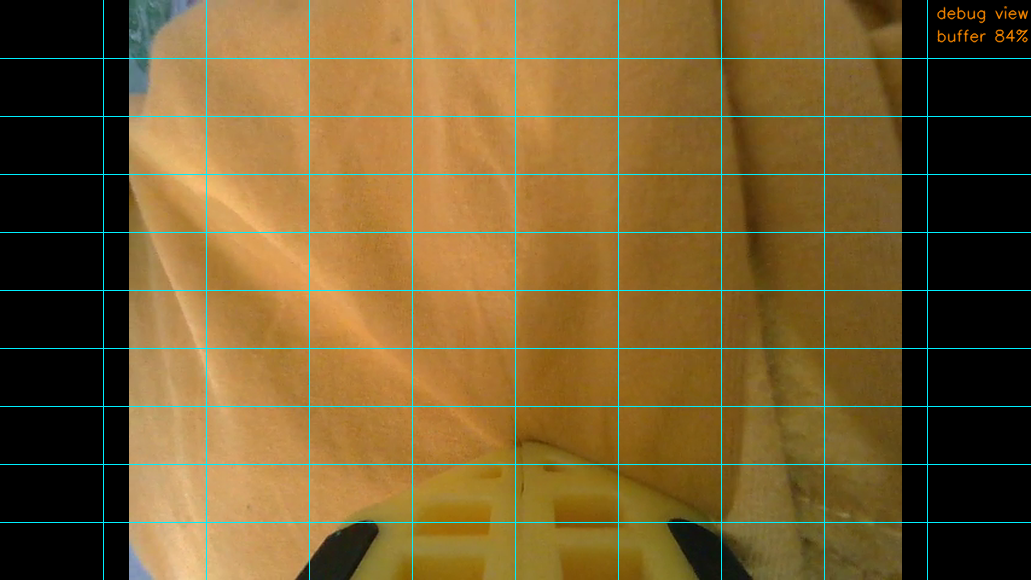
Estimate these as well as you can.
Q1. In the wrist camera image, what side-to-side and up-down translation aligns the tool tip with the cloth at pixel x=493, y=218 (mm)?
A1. 5 left, 47 up

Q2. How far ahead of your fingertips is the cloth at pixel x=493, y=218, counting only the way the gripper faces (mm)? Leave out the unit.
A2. 14

